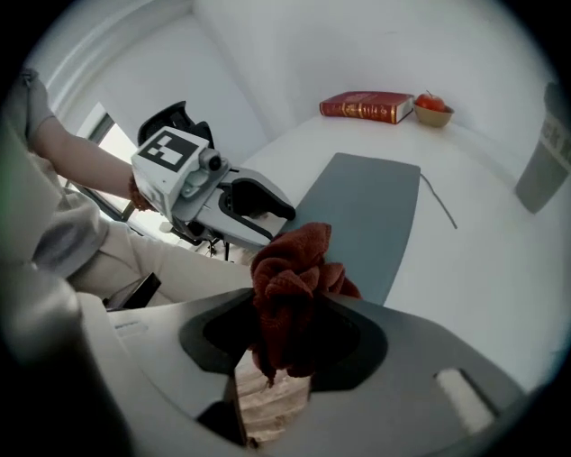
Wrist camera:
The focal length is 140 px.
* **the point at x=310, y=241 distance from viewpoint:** 104mm
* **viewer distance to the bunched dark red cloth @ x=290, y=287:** 78mm
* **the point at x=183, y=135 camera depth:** 124mm
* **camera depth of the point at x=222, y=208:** 148mm
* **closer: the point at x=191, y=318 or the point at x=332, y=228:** the point at x=191, y=318
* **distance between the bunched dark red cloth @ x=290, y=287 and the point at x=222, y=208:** 119mm
